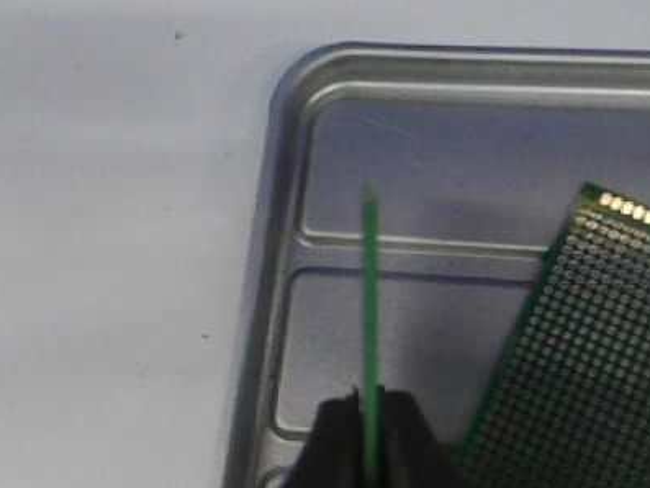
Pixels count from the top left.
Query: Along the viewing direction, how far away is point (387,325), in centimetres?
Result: 17.9
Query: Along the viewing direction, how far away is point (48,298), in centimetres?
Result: 19.4
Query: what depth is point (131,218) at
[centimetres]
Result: 19.8
